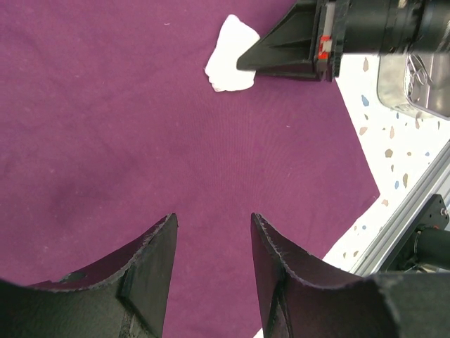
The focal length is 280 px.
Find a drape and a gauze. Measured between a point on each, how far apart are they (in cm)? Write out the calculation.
Drape: at (176, 127), depth ≈ 27.0 cm
Gauze: at (228, 52), depth ≈ 28.8 cm
Offset across the image ≈ 9.7 cm
Depth offset = 28.8 - 27.0 = 1.8 cm
Straight-line distance = sqrt(offset across the image^2 + depth offset^2) = sqrt(9.7^2 + 1.8^2) = 9.9 cm
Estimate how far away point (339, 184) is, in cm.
38.4
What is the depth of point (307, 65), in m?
0.253
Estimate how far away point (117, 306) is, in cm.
6.2
